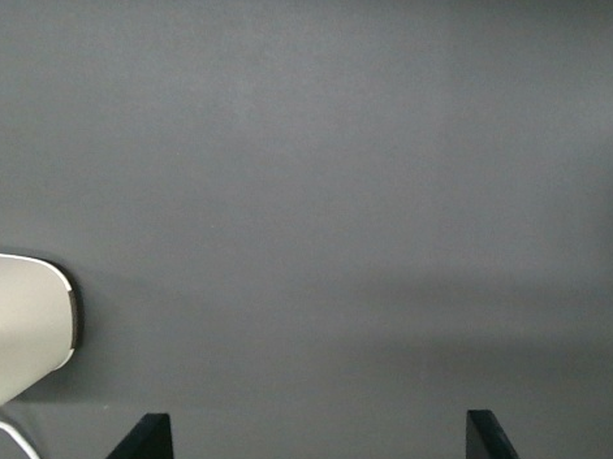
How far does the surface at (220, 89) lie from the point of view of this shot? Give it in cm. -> Approx. 55.7 cm.
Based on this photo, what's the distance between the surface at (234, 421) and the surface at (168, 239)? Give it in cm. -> Approx. 23.3 cm.
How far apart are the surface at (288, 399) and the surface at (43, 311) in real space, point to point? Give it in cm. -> Approx. 28.3 cm.
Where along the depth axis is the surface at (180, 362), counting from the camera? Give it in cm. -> Approx. 60.8 cm.
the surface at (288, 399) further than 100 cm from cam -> No.
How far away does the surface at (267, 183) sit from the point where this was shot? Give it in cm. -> Approx. 56.6 cm.
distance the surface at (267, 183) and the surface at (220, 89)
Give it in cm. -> Approx. 11.2 cm.
